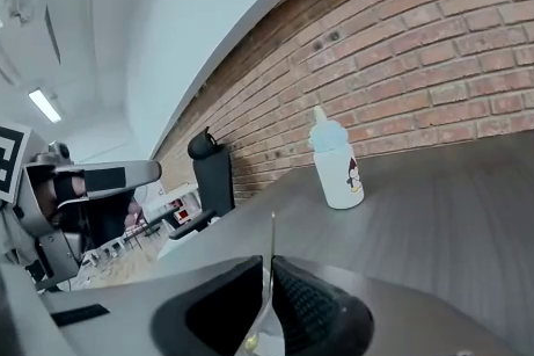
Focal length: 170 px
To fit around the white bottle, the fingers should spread 0.078 m.
